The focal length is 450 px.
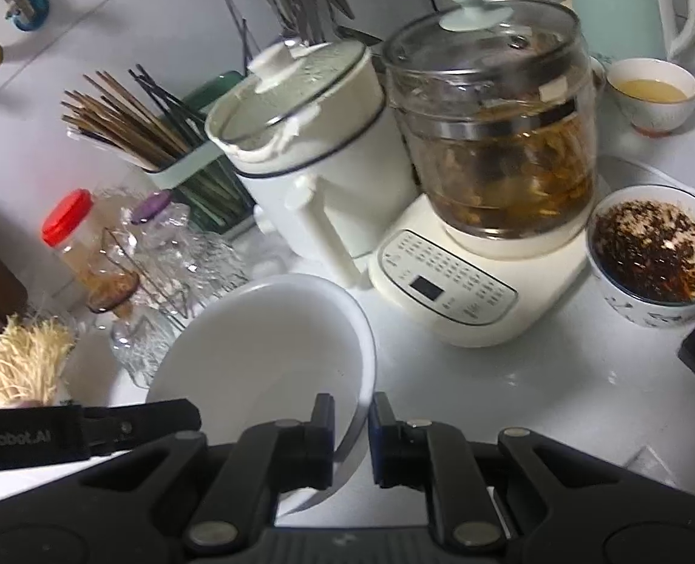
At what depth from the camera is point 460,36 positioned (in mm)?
256

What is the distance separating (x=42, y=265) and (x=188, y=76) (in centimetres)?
36.1

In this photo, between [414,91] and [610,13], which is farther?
[610,13]

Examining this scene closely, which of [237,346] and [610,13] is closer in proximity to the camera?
[237,346]

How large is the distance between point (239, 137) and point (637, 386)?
0.376 m

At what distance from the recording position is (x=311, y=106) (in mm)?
333

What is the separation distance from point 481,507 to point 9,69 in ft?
2.151

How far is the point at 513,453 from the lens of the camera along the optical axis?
0.080 m

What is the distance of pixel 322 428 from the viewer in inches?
4.19

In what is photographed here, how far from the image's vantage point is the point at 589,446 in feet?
0.874

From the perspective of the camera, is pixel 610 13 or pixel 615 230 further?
pixel 610 13

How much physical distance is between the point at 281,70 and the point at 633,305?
1.128 ft

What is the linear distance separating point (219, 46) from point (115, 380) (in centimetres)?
45.2

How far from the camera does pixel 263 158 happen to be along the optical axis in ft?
1.210

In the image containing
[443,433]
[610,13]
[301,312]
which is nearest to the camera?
[443,433]

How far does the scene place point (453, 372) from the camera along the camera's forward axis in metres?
0.347

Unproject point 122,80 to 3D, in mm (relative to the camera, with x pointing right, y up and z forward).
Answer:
(-290, 264, 490)

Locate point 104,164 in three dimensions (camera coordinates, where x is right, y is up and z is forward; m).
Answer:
(-0.335, 0.166, 0.543)

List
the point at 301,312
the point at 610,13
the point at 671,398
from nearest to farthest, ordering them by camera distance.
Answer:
the point at 301,312 < the point at 671,398 < the point at 610,13

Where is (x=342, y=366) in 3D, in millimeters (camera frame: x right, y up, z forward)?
(-2, -34, 178)

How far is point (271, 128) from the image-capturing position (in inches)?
13.69

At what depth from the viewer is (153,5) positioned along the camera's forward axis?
455mm

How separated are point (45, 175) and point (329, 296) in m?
0.558
